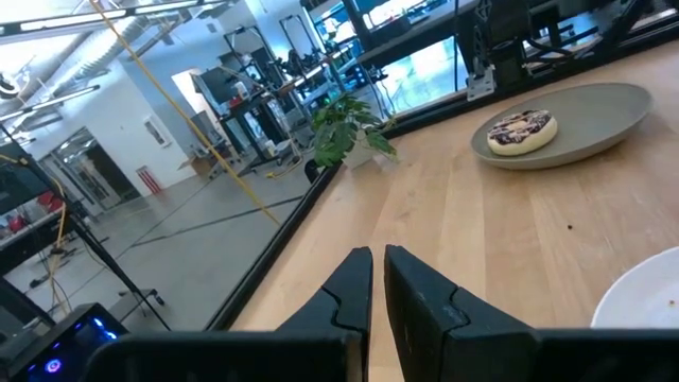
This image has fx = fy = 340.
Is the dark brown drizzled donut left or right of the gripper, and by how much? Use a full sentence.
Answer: To be in line with the dark brown drizzled donut, the fingertips should slide 8.4 inches to the right.
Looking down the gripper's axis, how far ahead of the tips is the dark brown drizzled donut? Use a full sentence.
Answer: The fingertips would draw level with the dark brown drizzled donut after a forward move of 13.2 inches.
